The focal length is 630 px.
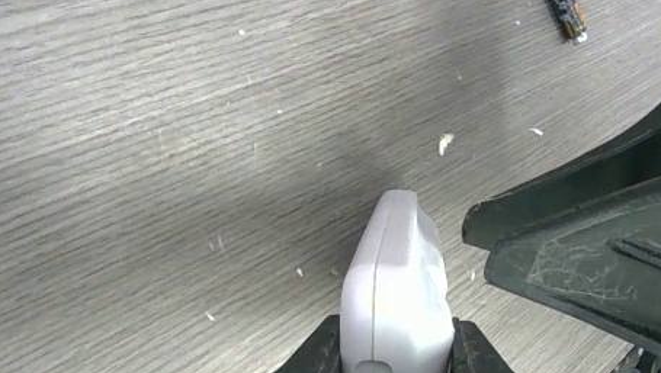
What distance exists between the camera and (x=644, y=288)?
0.552 feet

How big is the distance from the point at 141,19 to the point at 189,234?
0.060 m

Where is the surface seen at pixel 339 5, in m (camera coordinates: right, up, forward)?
(0.004, 0.059, 0.215)

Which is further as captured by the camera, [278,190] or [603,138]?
[603,138]

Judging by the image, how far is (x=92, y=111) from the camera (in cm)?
17.1

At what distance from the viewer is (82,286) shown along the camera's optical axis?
0.172 meters

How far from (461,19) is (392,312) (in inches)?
6.86

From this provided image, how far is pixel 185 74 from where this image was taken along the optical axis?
7.27 inches

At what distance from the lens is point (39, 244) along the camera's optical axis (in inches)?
6.50

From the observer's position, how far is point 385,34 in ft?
0.752

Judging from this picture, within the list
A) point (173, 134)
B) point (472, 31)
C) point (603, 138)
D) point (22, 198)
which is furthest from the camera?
point (603, 138)

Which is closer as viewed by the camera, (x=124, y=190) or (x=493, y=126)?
(x=124, y=190)

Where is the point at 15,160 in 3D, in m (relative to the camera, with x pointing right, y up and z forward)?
(-0.075, 0.006, 0.160)

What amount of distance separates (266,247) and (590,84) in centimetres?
20.5

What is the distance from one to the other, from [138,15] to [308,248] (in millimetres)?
88

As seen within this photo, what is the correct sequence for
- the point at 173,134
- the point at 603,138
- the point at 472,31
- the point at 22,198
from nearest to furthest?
the point at 22,198 → the point at 173,134 → the point at 472,31 → the point at 603,138

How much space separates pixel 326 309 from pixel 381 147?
0.206ft

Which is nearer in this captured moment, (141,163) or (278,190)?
(141,163)

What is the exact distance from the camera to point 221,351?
0.654 feet

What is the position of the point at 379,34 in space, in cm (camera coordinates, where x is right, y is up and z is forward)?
(1.8, 5.3, 22.7)

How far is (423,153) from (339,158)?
0.139 ft

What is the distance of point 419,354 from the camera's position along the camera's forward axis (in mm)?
108

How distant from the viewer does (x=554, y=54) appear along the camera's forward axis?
295 millimetres
